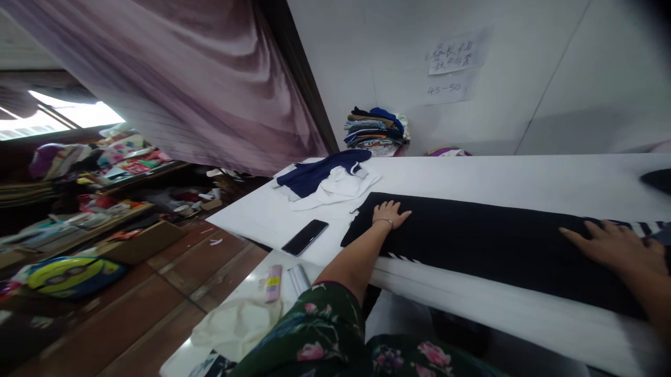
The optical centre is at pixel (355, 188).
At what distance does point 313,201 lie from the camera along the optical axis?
0.694m

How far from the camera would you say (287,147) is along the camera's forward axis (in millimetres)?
1568

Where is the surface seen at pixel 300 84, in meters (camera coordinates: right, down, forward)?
(-0.563, -1.423, 1.669)

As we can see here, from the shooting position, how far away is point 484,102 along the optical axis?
1056mm

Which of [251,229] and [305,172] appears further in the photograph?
[305,172]

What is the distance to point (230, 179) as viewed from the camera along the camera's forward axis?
6.872 ft

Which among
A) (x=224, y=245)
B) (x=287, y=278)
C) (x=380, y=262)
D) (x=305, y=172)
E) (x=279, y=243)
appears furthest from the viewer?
(x=224, y=245)

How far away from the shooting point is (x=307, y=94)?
177.1 cm

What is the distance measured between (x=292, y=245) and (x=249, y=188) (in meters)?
2.073

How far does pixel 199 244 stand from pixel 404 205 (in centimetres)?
235.7

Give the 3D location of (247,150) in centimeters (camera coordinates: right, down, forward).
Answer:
(-86.2, -40.9, 129.5)

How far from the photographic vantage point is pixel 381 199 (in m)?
0.620

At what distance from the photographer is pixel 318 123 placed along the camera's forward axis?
199.9cm

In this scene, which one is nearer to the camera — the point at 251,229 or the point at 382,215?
the point at 382,215

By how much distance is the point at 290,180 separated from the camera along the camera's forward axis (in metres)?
0.864

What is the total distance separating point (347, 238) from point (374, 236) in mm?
108

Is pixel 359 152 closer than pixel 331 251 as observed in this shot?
No

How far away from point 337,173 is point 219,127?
1015mm

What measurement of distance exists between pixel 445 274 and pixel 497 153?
57.55 inches

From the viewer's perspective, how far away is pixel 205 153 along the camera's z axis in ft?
3.237

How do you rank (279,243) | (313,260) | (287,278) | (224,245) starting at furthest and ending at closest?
(224,245) → (287,278) → (279,243) → (313,260)

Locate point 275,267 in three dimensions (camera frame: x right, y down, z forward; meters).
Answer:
(-0.341, 0.443, 0.688)

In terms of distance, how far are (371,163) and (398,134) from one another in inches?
17.83
